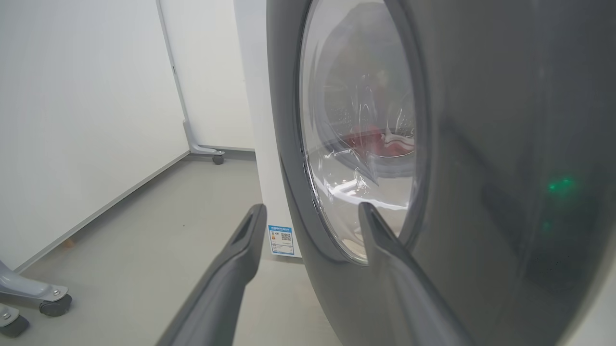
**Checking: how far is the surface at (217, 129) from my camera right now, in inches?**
45 in

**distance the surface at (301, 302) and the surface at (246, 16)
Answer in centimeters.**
57 cm

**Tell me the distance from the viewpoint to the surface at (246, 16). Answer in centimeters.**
37 cm

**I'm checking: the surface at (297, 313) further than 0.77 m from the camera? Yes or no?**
no

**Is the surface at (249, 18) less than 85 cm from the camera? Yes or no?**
yes

